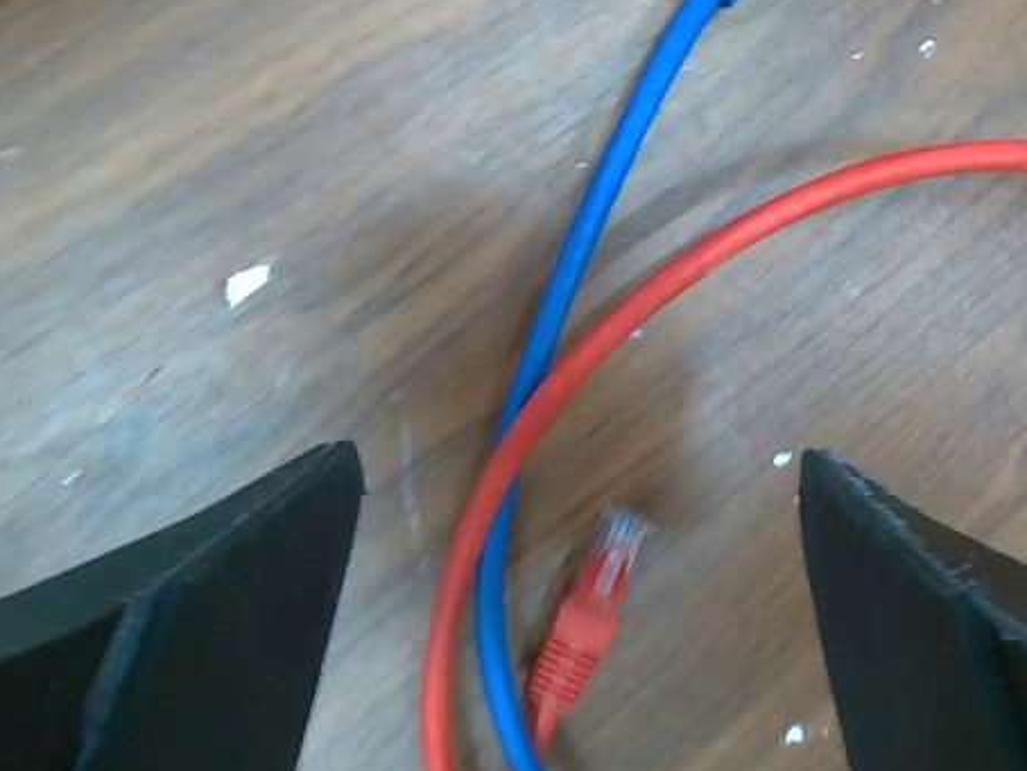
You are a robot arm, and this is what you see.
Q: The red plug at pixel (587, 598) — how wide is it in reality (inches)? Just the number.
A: 0.5
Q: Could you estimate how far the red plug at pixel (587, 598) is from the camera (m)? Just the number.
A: 0.188
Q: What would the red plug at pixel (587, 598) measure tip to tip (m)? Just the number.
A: 0.045
